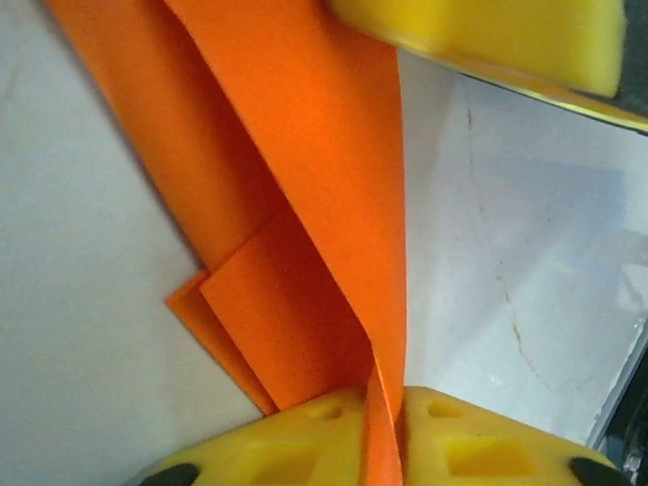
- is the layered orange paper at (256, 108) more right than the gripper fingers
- No.
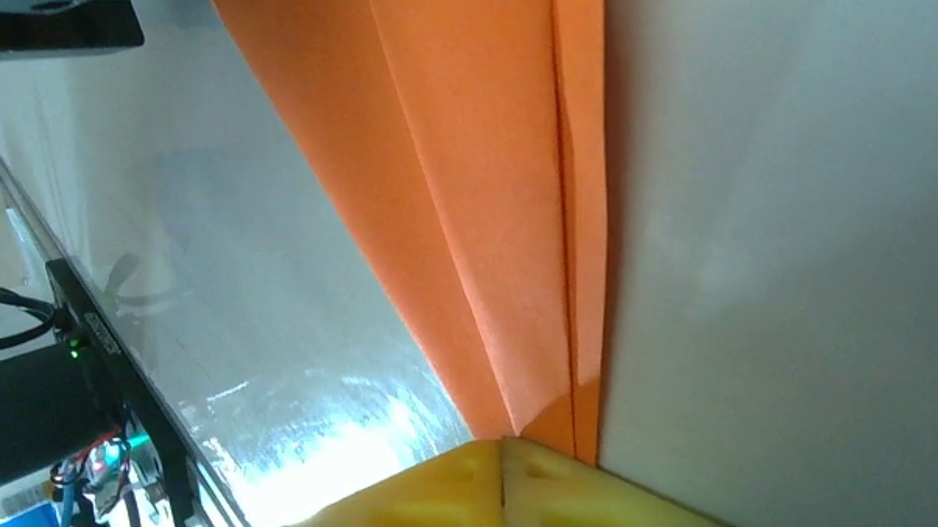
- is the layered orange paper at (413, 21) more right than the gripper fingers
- No.
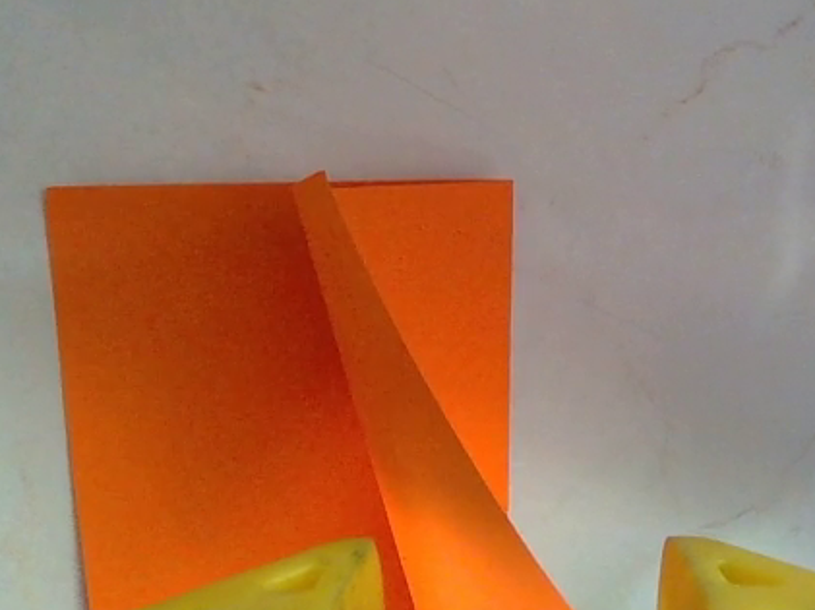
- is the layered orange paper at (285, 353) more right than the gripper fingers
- No.
